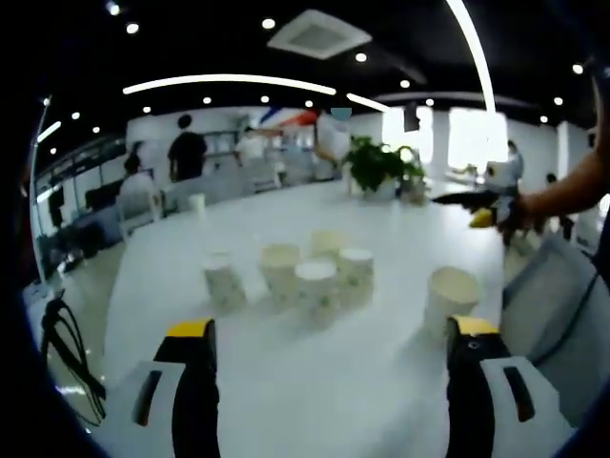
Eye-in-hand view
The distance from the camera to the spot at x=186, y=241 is 21.0 in.
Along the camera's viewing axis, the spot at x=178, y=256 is 17.5 in out.
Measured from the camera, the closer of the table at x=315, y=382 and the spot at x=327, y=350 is the table at x=315, y=382.
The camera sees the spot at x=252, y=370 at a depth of 7.5 in.
